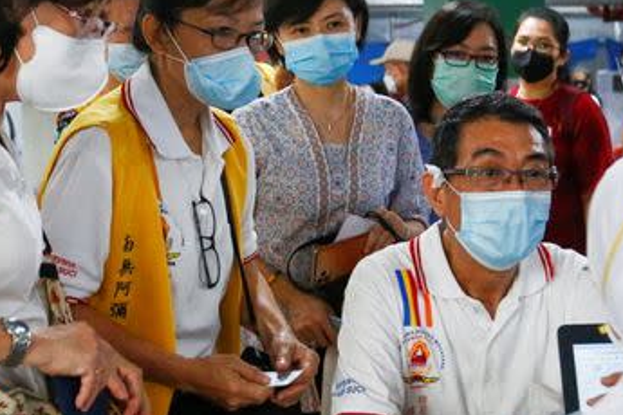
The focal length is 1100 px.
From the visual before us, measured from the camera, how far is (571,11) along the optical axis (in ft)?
45.8

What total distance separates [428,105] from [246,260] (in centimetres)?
117

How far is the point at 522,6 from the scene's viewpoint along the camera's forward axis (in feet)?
22.4

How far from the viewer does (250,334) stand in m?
2.48

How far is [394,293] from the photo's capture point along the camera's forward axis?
6.52 feet

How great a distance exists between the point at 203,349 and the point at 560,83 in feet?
6.95

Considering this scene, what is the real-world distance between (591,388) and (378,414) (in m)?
0.35

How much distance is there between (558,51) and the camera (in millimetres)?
3751

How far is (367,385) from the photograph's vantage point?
186 centimetres

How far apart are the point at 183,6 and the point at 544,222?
79cm

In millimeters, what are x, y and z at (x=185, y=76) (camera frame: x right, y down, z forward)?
(-244, -253, 2109)

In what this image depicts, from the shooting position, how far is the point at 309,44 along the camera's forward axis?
8.87ft

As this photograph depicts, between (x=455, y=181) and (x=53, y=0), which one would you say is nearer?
(x=53, y=0)

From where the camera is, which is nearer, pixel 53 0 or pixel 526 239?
pixel 53 0

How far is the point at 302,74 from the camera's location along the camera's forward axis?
273cm

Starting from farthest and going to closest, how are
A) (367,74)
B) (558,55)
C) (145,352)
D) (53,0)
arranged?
(367,74) → (558,55) → (145,352) → (53,0)

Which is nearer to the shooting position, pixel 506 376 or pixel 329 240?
pixel 506 376

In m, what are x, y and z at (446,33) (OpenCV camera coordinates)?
(0.37, -0.48, 3.08)

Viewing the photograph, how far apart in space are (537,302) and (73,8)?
101 centimetres

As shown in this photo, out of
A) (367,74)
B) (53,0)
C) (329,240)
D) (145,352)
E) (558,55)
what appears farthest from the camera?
(367,74)

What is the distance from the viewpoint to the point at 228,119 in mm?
2268

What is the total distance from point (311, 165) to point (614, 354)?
112 cm

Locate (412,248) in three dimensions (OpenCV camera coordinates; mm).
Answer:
(187, 75, 2067)
